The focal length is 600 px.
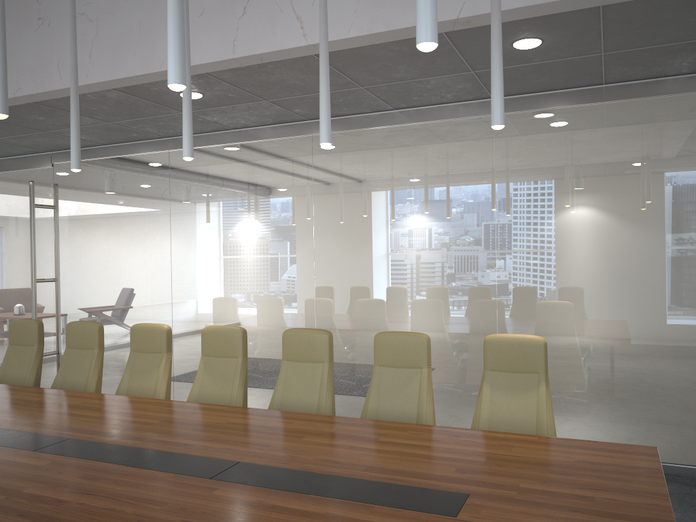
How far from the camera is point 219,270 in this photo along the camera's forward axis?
724cm

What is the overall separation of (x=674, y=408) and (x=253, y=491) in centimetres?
419

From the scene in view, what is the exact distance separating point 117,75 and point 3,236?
4.97 m

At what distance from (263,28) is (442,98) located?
2094 millimetres

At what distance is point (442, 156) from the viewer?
20.1 feet

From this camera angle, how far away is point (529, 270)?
5803mm

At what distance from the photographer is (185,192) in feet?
24.4

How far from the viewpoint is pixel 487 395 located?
13.9ft

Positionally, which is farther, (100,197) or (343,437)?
(100,197)

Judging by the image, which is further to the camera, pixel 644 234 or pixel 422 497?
pixel 644 234

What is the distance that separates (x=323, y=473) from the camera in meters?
2.99

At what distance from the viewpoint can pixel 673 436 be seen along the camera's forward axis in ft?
17.5

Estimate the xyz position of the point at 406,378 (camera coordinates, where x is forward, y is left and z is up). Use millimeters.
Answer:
(4427, -432, -861)

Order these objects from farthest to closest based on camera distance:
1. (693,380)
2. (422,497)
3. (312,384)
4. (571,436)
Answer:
(571,436)
(693,380)
(312,384)
(422,497)

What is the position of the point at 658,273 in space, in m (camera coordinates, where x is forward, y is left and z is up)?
(5.36, -2.77, -0.11)

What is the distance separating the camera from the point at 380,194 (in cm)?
640

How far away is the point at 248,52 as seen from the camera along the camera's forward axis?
4505 mm

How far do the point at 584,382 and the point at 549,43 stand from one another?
10.1ft

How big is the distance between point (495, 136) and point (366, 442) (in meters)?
3.59

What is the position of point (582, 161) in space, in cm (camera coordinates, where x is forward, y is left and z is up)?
(561, -218, 93)

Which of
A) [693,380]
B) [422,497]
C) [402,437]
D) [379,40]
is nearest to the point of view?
[422,497]

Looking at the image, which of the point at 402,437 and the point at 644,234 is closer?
the point at 402,437

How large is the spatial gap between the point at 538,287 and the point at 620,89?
1.94 meters
